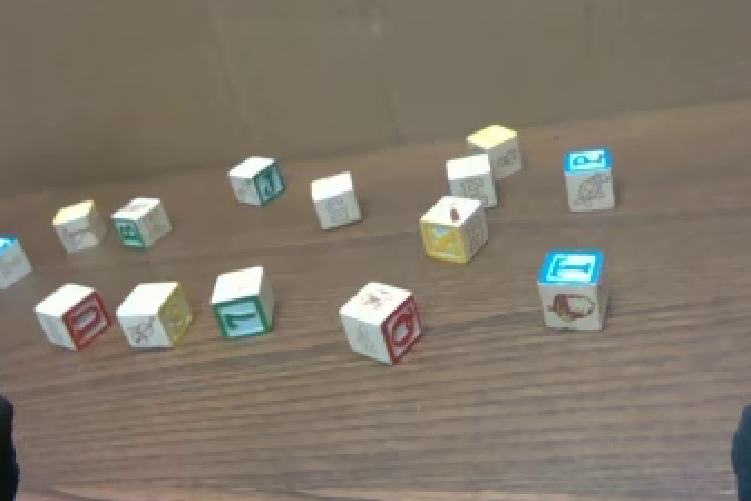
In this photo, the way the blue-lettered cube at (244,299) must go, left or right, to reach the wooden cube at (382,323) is right.
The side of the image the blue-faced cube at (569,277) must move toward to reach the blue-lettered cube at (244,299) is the left.
